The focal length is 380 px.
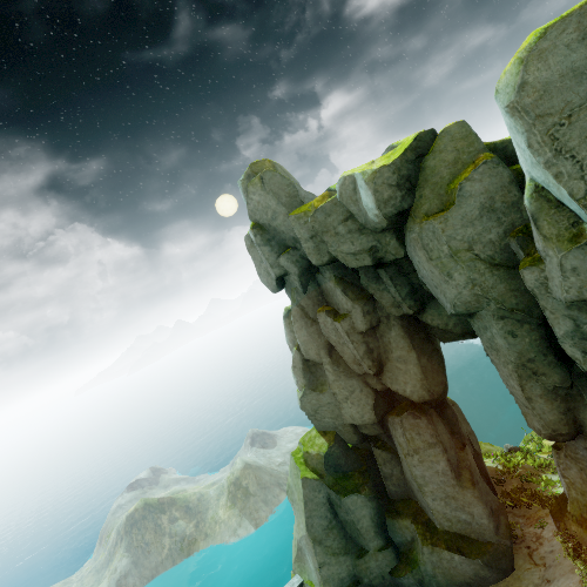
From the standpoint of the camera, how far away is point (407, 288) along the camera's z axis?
13.6 meters

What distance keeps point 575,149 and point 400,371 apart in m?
10.8

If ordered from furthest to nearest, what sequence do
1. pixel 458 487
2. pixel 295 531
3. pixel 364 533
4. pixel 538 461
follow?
pixel 538 461, pixel 295 531, pixel 364 533, pixel 458 487

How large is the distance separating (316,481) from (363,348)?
7.29 meters

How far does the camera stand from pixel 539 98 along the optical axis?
696cm

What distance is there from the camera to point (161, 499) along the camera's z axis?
51.1 meters

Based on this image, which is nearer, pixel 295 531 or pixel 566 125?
pixel 566 125

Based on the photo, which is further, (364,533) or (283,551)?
(283,551)

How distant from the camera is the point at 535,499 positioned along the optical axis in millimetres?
18234

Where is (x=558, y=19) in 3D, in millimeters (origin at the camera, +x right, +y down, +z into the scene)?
(4615, -4816, 6779)

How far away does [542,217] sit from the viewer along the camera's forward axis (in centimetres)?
784

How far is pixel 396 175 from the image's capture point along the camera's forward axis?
35.6 feet

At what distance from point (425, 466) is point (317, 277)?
937 cm

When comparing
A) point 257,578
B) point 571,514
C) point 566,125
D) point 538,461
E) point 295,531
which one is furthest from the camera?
point 257,578

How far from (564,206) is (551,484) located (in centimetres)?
1733

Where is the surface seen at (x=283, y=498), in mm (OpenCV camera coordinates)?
(-1404, 26088, 48768)

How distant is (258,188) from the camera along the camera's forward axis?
677 inches

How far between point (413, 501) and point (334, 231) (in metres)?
13.2

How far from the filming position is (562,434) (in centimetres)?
1098

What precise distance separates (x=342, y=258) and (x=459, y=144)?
5.23m

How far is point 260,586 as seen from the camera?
4012 cm

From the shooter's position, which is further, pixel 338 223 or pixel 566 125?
pixel 338 223

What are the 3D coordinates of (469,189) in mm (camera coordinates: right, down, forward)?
(4587, -2756, 10146)
